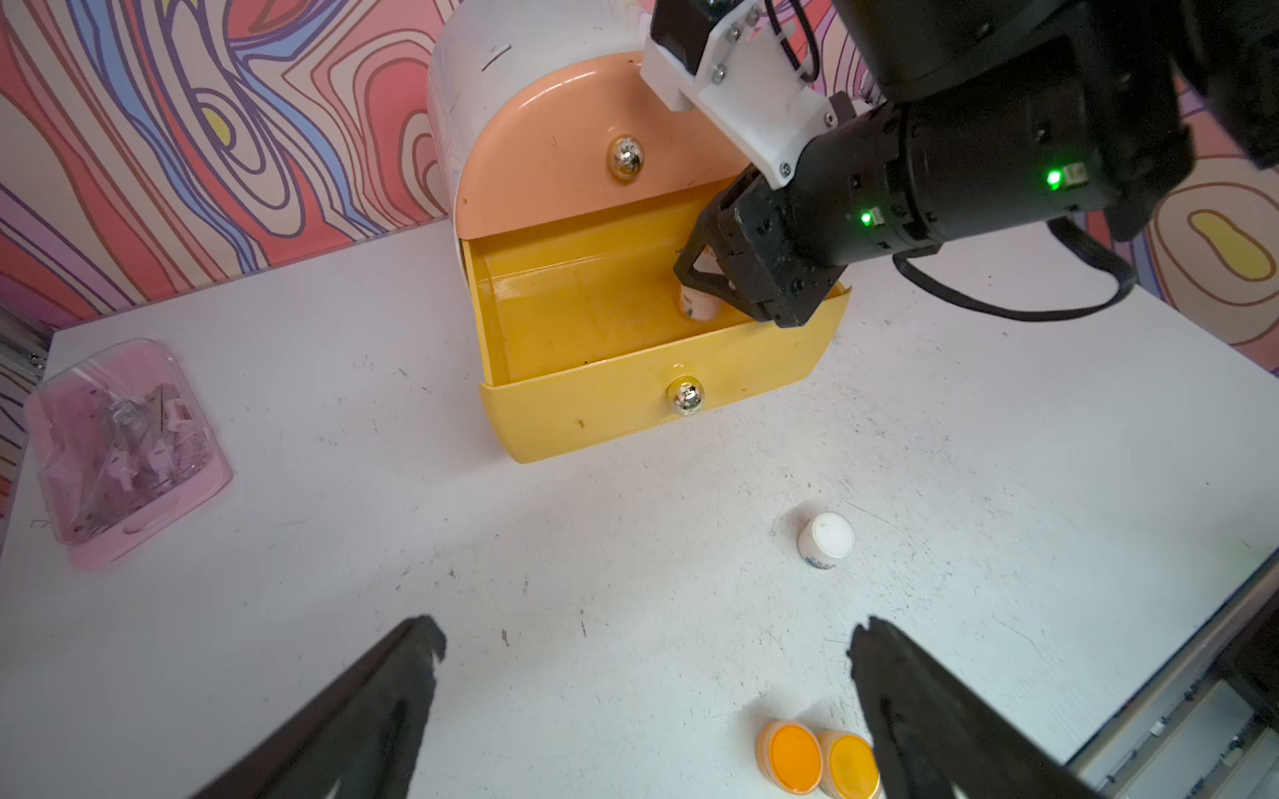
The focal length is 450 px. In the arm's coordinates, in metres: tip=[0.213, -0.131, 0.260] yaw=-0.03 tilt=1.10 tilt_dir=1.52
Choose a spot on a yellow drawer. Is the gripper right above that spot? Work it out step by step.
Yellow drawer: pixel (601, 415)
Where the gripper would land: (634, 707)
Error right in the image ≈ -0.021 m
Error up in the image ≈ 0.134 m
Image right, in the arm's axes = (cos(yaw), sin(yaw)) = (cos(-0.03), sin(-0.03)) = (1.000, -0.030)
Image up, in the arm's axes = (-sin(yaw), cos(yaw)) = (0.030, 1.000)
Move = error right × image right + error up × image up = -0.021 × (1.000, -0.030) + 0.134 × (0.030, 1.000) = (-0.017, 0.135) m
Target = tip + move = (0.213, -0.131) + (-0.017, 0.135) = (0.196, 0.004) m
Length of the move = √((-0.017)² + 0.135²) = 0.136 m
Lined up (within 0.02 m)? 0.136 ≥ 0.02, so no
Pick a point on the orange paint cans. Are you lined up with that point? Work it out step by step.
Orange paint cans: pixel (793, 758)
Where the gripper would land: (634, 707)
Error right in the image ≈ 0.094 m
Error up in the image ≈ -0.024 m
Image right, in the arm's axes = (cos(yaw), sin(yaw)) = (cos(-0.03), sin(-0.03)) = (1.000, -0.030)
Image up, in the arm's axes = (-sin(yaw), cos(yaw)) = (0.030, 1.000)
Move = error right × image right + error up × image up = 0.094 × (1.000, -0.030) + (-0.024) × (0.030, 1.000) = (0.093, -0.027) m
Target = tip + move = (0.213, -0.131) + (0.093, -0.027) = (0.306, -0.158) m
Length of the move = √(0.093² + (-0.027)²) = 0.097 m
Lined up (within 0.02 m)? 0.097 ≥ 0.02, so no
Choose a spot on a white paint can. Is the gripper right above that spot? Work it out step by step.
White paint can: pixel (827, 540)
Where the gripper would land: (634, 707)
Error right in the image ≈ 0.140 m
Error up in the image ≈ 0.094 m
Image right, in the arm's axes = (cos(yaw), sin(yaw)) = (cos(-0.03), sin(-0.03)) = (1.000, -0.030)
Image up, in the arm's axes = (-sin(yaw), cos(yaw)) = (0.030, 1.000)
Move = error right × image right + error up × image up = 0.140 × (1.000, -0.030) + 0.094 × (0.030, 1.000) = (0.143, 0.090) m
Target = tip + move = (0.213, -0.131) + (0.143, 0.090) = (0.356, -0.041) m
Length of the move = √(0.143² + 0.090²) = 0.169 m
Lined up (within 0.02 m)? 0.169 ≥ 0.02, so no
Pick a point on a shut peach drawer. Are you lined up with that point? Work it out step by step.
Shut peach drawer: pixel (553, 152)
Where the gripper would land: (634, 707)
Error right in the image ≈ -0.049 m
Error up in the image ≈ 0.246 m
Image right, in the arm's axes = (cos(yaw), sin(yaw)) = (cos(-0.03), sin(-0.03)) = (1.000, -0.030)
Image up, in the arm's axes = (-sin(yaw), cos(yaw)) = (0.030, 1.000)
Move = error right × image right + error up × image up = -0.049 × (1.000, -0.030) + 0.246 × (0.030, 1.000) = (-0.042, 0.247) m
Target = tip + move = (0.213, -0.131) + (-0.042, 0.247) = (0.171, 0.116) m
Length of the move = √((-0.042)² + 0.247²) = 0.251 m
Lined up (within 0.02 m)? 0.251 ≥ 0.02, so no
